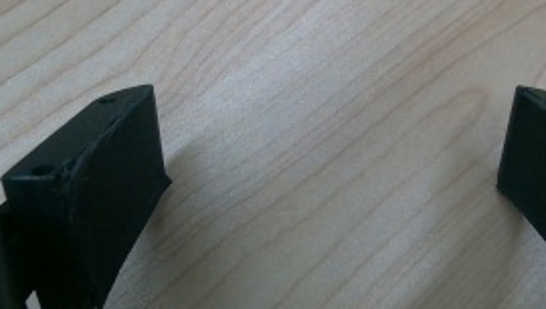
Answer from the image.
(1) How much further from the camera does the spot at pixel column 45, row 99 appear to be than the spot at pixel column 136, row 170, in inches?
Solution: The range offset of the spot at pixel column 45, row 99 beyond the spot at pixel column 136, row 170 is 1.2 inches.
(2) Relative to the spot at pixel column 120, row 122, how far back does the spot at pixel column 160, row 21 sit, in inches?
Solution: Along the optical axis, the spot at pixel column 160, row 21 is offset behind the spot at pixel column 120, row 122 by 1.7 inches.
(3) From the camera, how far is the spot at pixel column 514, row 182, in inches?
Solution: Along the camera's viewing axis, the spot at pixel column 514, row 182 is 3.5 inches out.
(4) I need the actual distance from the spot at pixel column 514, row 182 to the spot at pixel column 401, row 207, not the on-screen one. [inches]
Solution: The direct distance between the spot at pixel column 514, row 182 and the spot at pixel column 401, row 207 works out to 1.0 inches.
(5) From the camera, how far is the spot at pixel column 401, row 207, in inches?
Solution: The camera sees the spot at pixel column 401, row 207 at a depth of 4.0 inches.
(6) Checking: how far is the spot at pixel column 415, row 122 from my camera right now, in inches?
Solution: The depth of the spot at pixel column 415, row 122 is 4.3 inches.
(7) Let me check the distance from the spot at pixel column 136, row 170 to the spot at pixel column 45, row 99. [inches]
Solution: The spot at pixel column 136, row 170 and the spot at pixel column 45, row 99 sit about 1.9 inches from each other.
